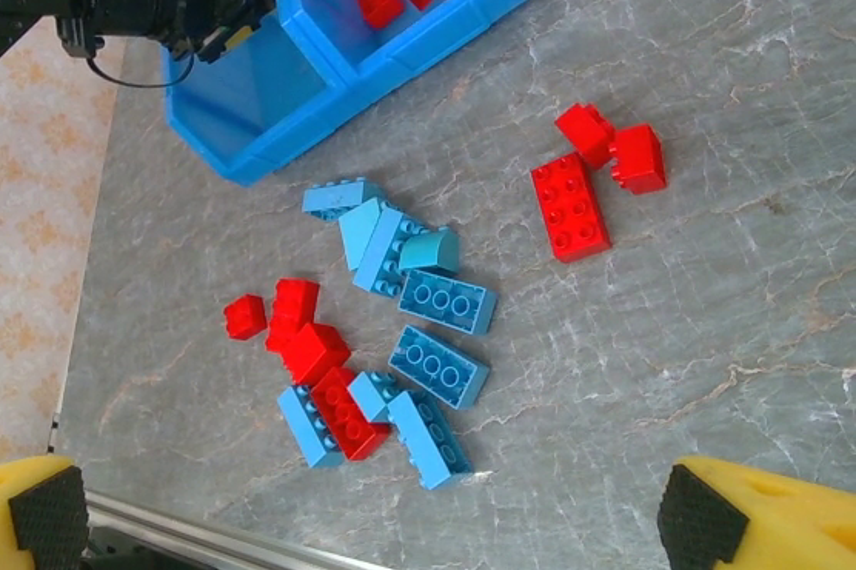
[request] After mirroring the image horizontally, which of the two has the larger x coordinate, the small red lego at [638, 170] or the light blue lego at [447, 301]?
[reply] the light blue lego
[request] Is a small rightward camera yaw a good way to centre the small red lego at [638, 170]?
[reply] yes
